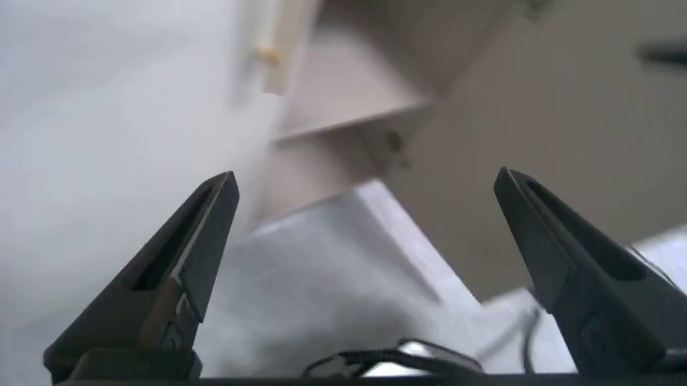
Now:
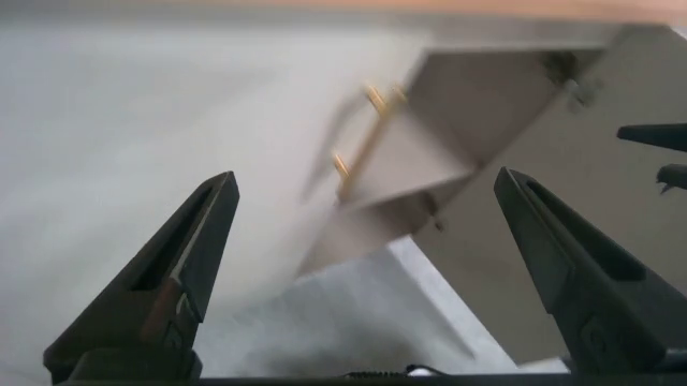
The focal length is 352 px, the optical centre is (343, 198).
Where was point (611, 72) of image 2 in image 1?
out of view
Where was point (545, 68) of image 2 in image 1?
out of view
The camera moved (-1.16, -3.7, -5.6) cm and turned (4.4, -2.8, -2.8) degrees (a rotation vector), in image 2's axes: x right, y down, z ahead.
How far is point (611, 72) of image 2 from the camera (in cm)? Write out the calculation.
In image 1: out of view, so can't triangulate
Depth ~ 50.7 cm
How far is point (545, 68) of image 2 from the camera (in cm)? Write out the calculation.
In image 1: out of view, so can't triangulate
Depth ~ 57.2 cm
